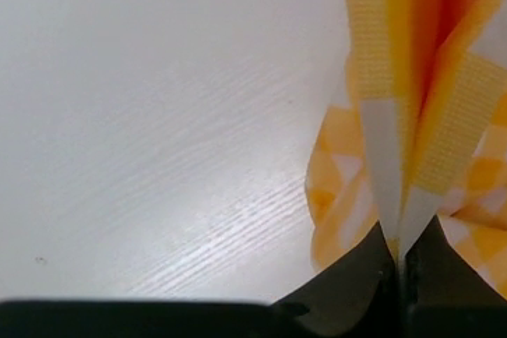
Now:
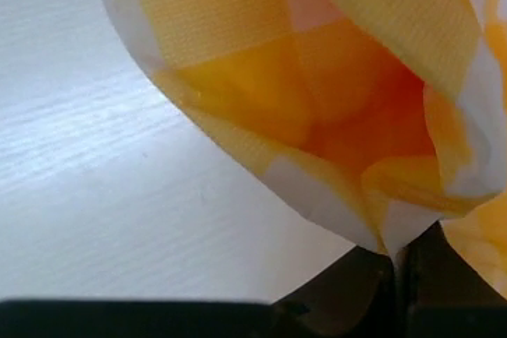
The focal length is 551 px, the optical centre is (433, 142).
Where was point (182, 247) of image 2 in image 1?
out of view
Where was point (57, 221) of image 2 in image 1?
out of view
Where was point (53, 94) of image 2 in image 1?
[201, 266]
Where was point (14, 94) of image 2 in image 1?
[180, 272]
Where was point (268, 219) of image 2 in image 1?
hidden
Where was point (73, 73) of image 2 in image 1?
[209, 251]
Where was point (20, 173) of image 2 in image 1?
hidden
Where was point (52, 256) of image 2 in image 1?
out of view
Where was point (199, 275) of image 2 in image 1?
out of view
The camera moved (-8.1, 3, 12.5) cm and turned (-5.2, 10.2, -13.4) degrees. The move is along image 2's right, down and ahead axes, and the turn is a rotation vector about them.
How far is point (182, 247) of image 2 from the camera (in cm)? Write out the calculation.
In image 1: out of view, so can't triangulate
Estimated depth ~ 28.7 cm
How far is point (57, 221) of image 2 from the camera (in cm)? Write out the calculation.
In image 1: out of view, so can't triangulate
Estimated depth ~ 26.6 cm
